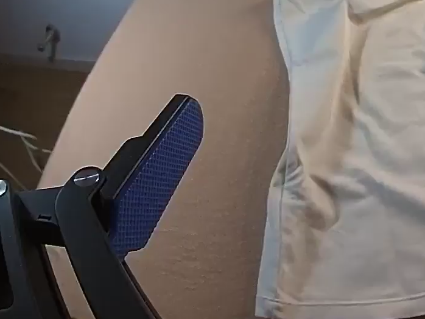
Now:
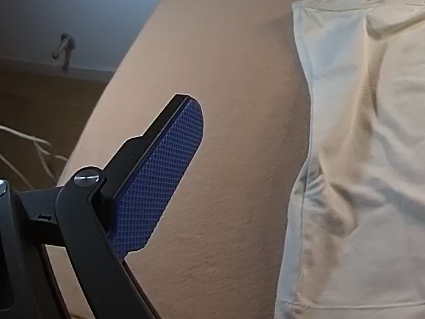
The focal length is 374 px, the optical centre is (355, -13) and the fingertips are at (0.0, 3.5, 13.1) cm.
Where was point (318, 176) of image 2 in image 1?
[297, 168]
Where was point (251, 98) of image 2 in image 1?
[231, 86]
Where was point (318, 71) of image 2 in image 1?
[299, 57]
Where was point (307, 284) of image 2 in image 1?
[287, 280]
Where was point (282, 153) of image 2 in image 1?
[264, 141]
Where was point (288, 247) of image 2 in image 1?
[268, 241]
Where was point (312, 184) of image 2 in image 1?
[291, 176]
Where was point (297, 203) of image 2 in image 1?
[276, 196]
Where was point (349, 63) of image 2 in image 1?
[330, 49]
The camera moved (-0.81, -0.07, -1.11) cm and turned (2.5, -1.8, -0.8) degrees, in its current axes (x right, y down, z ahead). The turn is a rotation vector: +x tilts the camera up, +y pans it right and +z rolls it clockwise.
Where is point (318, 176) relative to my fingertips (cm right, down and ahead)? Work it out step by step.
Same point in image 1: (297, 168)
Lens distortion: too large to triangulate
Estimated depth ~ 24.5 cm
Right of the camera ~ -2.7 cm
Down from the camera ~ 13.8 cm
Offset = (right, down, depth) - fingertips = (-2.7, 13.8, 24.5) - (0.0, 3.5, 13.1) = (-2.7, 10.3, 11.4) cm
Between the fingers? no
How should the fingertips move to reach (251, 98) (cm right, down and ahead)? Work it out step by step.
Same point in image 1: (231, 86)
Lens distortion: too large to triangulate
Estimated depth ~ 34.1 cm
Right of the camera ~ -10.1 cm
Down from the camera ~ 10.8 cm
Offset = (right, down, depth) - fingertips = (-10.1, 10.8, 34.1) - (0.0, 3.5, 13.1) = (-10.1, 7.3, 21.0) cm
Between the fingers? no
